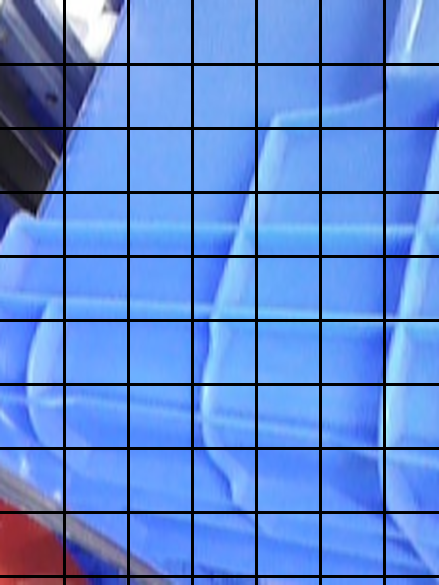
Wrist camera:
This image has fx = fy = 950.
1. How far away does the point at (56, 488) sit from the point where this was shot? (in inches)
Along the camera's viewing axis, the point at (56, 488) is 12.5 in out.
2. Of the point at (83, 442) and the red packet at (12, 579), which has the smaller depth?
Between the point at (83, 442) and the red packet at (12, 579), the one closer to the camera is the point at (83, 442).
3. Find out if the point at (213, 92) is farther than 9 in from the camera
yes
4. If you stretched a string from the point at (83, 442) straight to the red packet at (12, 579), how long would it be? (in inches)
The real-world distance between the point at (83, 442) and the red packet at (12, 579) is approximately 23.5 in.
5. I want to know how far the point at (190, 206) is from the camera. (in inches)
The distance from the camera to the point at (190, 206) is 11.3 in.
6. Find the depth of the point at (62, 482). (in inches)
From the viewpoint of this photo, the point at (62, 482) is 12.5 in away.
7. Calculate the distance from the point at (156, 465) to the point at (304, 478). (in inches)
The distance of the point at (156, 465) from the point at (304, 478) is about 2.0 in.
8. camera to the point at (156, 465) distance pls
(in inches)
The camera sees the point at (156, 465) at a depth of 11.5 in.
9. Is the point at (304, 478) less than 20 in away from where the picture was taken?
yes
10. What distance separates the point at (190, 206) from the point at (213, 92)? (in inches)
The distance of the point at (190, 206) from the point at (213, 92) is about 1.8 in.
